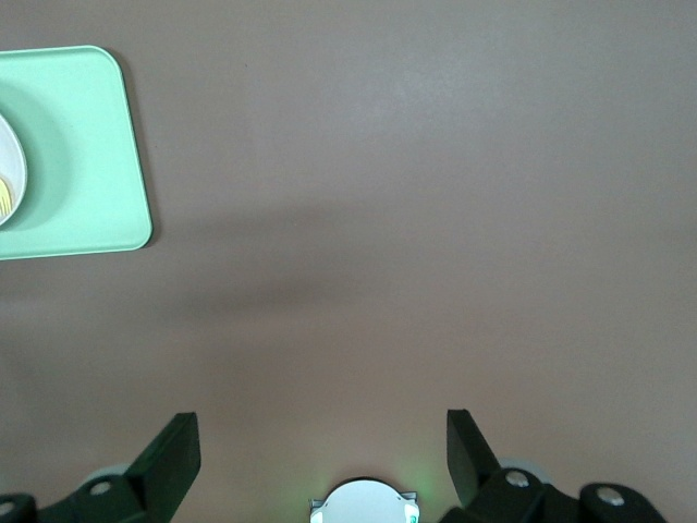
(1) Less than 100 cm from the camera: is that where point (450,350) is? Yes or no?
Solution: yes
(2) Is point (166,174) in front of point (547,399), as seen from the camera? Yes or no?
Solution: yes
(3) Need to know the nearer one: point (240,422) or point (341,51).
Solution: point (341,51)
